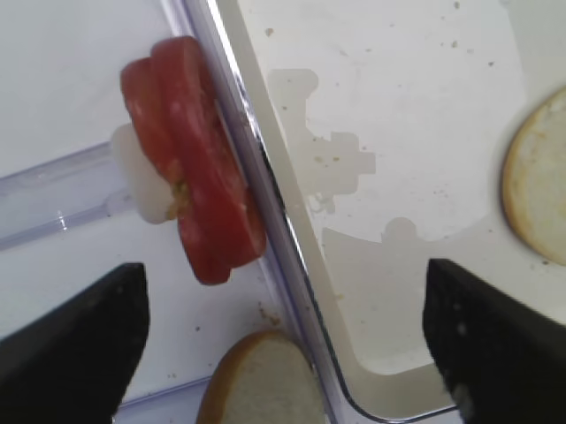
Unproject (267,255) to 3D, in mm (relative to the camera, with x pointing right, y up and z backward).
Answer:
(-9, -34, -227)

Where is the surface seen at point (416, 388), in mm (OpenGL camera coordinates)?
(71, -105, -232)

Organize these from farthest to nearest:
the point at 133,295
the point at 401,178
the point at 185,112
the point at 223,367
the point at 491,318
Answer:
1. the point at 401,178
2. the point at 223,367
3. the point at 185,112
4. the point at 133,295
5. the point at 491,318

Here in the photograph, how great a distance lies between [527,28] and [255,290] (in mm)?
183

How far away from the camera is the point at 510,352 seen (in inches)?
3.14

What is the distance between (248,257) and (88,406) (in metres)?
0.082

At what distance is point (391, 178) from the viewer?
21.6cm

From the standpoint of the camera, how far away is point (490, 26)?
7.86 inches

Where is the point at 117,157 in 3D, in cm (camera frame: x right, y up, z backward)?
(-6.0, 1.2, -15.7)

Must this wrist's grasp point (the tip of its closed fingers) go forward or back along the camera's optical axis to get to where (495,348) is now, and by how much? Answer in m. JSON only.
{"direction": "back", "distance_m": 0.036}

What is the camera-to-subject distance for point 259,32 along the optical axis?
0.200 meters

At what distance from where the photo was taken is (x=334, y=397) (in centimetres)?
23.8

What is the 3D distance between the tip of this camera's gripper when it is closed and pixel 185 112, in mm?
68

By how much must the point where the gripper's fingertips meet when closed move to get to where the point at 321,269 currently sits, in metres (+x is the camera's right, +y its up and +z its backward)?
(0.019, -0.013, -0.105)

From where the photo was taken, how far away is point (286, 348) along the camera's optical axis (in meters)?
0.210

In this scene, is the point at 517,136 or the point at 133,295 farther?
the point at 517,136

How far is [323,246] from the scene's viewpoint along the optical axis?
22.4 centimetres

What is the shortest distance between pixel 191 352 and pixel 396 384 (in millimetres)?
113

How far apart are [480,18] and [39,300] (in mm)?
260

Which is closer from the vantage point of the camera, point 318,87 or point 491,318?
point 491,318

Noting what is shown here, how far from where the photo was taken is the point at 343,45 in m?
0.201

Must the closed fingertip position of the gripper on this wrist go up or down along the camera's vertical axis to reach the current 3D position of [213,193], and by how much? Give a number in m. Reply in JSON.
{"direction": "up", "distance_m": 0.028}

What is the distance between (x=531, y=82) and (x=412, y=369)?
0.160m

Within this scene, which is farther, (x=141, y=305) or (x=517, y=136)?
(x=517, y=136)

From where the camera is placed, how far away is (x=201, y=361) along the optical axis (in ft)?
0.792

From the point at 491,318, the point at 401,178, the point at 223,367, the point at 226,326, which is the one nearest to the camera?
the point at 491,318

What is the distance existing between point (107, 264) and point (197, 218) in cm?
10.1
